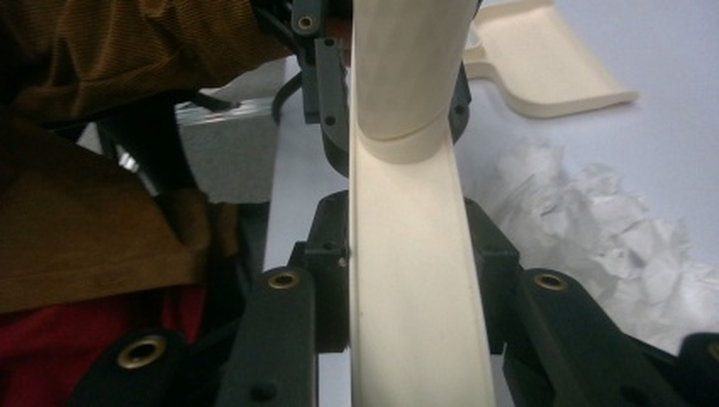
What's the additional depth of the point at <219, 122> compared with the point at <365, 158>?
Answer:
Roughly 1345 mm.
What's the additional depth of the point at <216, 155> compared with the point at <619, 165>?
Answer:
Roughly 1053 mm.
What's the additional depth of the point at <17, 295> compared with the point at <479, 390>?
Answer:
Roughly 194 mm.
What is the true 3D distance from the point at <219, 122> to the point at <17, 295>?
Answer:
Roughly 1279 mm.
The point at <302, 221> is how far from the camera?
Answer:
Roughly 299 mm.
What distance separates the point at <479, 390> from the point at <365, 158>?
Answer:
Roughly 57 mm.
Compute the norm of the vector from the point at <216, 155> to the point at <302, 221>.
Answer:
Roughly 1155 mm.
